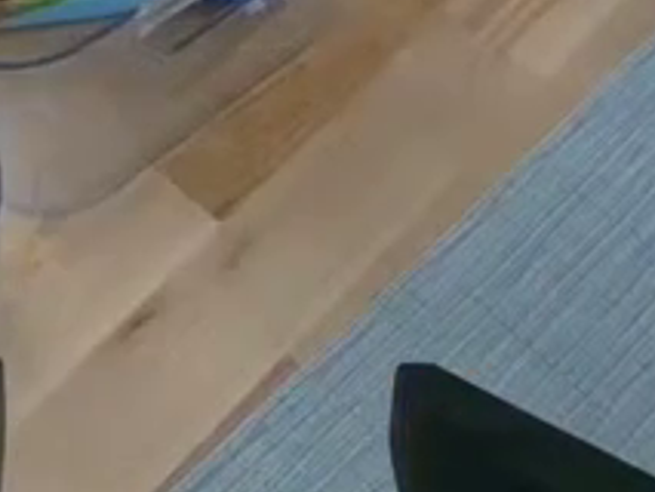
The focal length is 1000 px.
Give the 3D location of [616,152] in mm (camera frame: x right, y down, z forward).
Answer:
(95, -32, 364)

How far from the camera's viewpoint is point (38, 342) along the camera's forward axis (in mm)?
303

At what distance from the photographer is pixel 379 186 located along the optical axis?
34.5 cm

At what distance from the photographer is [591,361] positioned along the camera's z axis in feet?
1.089

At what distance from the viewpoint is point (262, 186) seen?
1.110 ft

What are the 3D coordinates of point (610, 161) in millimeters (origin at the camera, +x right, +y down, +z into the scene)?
(93, -29, 363)

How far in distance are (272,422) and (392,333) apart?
0.159ft

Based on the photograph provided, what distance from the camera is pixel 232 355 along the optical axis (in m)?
0.313

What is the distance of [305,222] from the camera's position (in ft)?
1.101

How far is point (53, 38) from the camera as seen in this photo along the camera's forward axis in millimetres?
348

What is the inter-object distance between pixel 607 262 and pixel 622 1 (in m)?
0.107

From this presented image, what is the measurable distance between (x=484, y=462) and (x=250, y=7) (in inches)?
11.70

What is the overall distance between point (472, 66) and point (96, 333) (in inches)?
6.51

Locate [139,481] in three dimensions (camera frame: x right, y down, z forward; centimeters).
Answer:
(-5.6, 7.0, 29.2)

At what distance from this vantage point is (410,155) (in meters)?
0.352

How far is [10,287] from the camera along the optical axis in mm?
309

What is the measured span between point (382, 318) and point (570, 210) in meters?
0.076

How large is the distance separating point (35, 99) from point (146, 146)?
0.142ft
